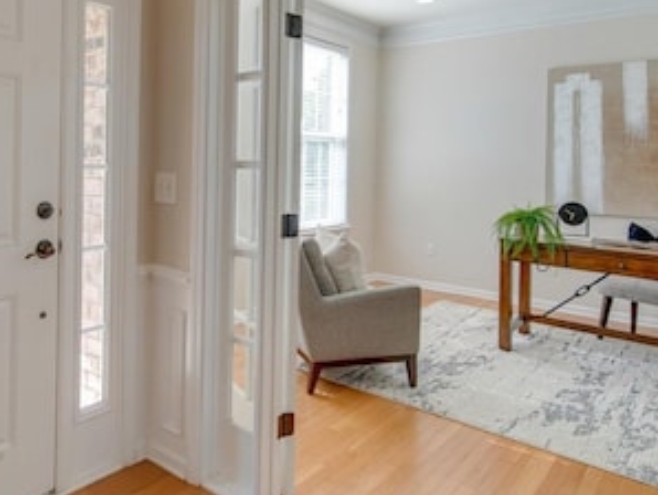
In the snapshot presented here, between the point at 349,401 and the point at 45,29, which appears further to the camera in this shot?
the point at 349,401

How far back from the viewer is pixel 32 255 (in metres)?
1.94

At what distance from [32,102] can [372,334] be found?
92.0 inches

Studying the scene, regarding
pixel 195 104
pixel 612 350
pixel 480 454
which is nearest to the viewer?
pixel 195 104

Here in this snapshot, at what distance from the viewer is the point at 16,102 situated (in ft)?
5.87

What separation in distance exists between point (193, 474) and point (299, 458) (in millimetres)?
549

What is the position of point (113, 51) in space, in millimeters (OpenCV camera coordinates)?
(-884, -800, 2128)

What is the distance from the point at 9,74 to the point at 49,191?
1.49 feet

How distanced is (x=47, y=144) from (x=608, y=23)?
200 inches

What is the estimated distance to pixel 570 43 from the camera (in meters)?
5.53

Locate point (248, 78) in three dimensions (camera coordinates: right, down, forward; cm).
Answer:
(-33, -67, 216)

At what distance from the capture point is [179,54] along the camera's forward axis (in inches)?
87.8

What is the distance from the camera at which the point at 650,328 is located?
18.1ft

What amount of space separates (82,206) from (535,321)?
3622 millimetres

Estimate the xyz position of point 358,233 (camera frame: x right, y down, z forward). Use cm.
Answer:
(23, -20, 640)

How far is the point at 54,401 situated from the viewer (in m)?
2.12

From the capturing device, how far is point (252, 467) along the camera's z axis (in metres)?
2.29

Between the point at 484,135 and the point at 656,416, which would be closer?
the point at 656,416

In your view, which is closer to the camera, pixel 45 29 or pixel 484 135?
pixel 45 29

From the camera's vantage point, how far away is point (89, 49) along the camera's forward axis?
80.3 inches

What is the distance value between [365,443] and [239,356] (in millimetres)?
937

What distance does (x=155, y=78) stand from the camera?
2.31 meters

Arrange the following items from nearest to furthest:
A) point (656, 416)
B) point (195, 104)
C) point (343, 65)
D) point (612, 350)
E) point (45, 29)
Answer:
point (45, 29) < point (195, 104) < point (656, 416) < point (612, 350) < point (343, 65)
